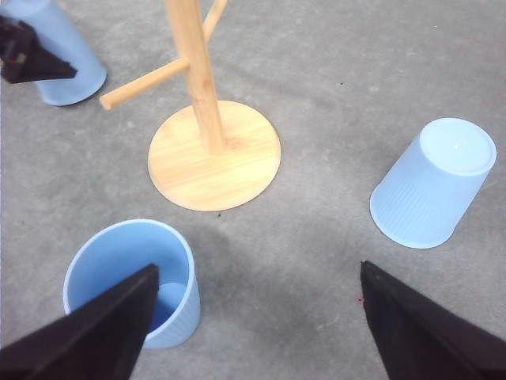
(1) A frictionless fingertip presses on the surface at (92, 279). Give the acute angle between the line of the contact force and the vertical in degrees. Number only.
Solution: 87
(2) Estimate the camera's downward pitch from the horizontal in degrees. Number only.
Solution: 59
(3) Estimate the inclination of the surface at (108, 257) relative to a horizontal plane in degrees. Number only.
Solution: 83
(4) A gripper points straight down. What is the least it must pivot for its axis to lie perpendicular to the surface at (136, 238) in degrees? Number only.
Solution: 82
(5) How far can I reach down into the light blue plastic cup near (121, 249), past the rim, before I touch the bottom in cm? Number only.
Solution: 11
